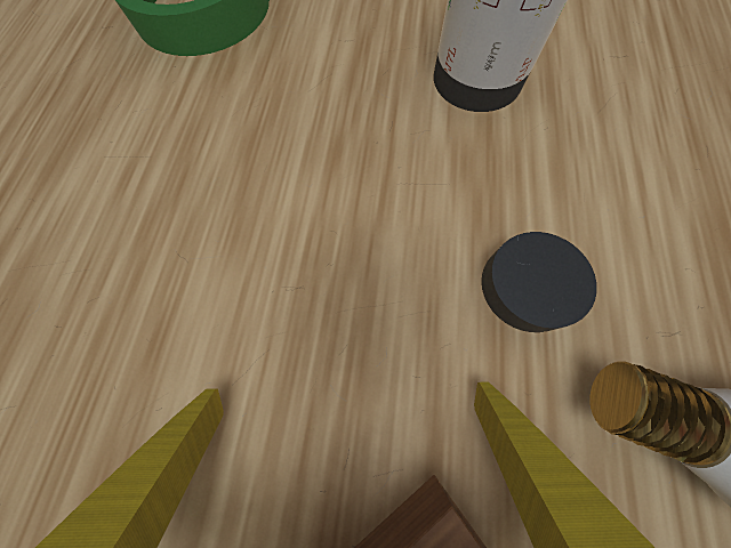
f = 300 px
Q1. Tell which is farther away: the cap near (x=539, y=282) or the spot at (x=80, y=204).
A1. the spot at (x=80, y=204)

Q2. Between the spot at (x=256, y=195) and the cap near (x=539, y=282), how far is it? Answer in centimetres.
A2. 14.6 centimetres

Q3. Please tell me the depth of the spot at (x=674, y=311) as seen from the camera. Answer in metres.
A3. 0.136 metres

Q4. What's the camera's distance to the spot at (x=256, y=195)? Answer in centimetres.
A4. 16.4 centimetres

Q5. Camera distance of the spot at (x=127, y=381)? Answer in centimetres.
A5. 13.5 centimetres

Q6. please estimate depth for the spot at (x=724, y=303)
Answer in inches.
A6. 5.4 inches

